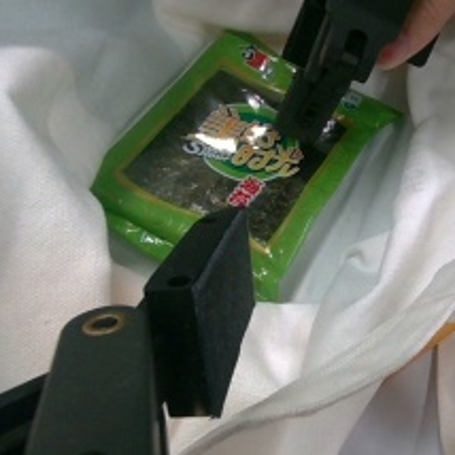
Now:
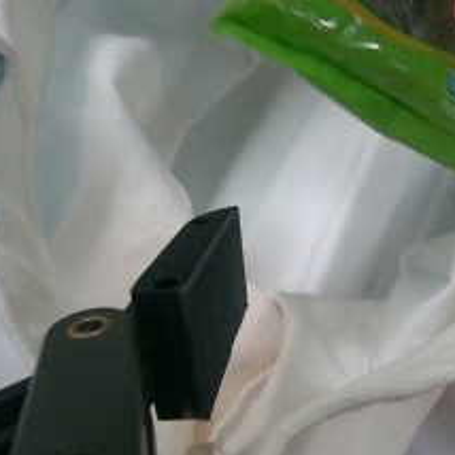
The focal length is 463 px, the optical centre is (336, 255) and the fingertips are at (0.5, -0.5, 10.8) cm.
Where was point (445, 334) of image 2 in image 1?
[373, 335]
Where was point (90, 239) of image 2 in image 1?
out of view
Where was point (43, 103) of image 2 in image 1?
out of view
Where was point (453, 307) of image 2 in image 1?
[383, 306]
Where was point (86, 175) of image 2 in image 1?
out of view
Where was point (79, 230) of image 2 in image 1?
out of view
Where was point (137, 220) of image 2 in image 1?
[42, 240]
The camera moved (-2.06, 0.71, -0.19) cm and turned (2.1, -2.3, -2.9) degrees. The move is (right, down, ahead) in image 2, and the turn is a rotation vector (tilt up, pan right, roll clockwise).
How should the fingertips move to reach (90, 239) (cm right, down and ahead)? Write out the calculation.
Same point in image 1: out of view, so can't triangulate
Depth by eye ≈ 13.6 cm
Right of the camera = (x - centre x) × depth / focal length = (90 - 336) × 13.6 / 463 = -7.2 cm
Down from the camera = (y - centre y) × depth / focal length = (239 - 255) × 13.6 / 463 = -0.5 cm
Offset = (right, down, depth) - fingertips = (-7.2, -0.5, 13.6) - (0.5, -0.5, 10.8) = (-7.7, 0.0, 2.8) cm
Between the fingers? no
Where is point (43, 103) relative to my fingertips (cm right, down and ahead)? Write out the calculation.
Same point in image 1: out of view, so can't triangulate
Depth by eye ≈ 13.7 cm
Right of the camera ≈ -8.8 cm
Down from the camera ≈ -4.6 cm
Offset = (right, down, depth) - fingertips = (-8.8, -4.6, 13.7) - (0.5, -0.5, 10.8) = (-9.3, -4.1, 2.9) cm
Between the fingers? no
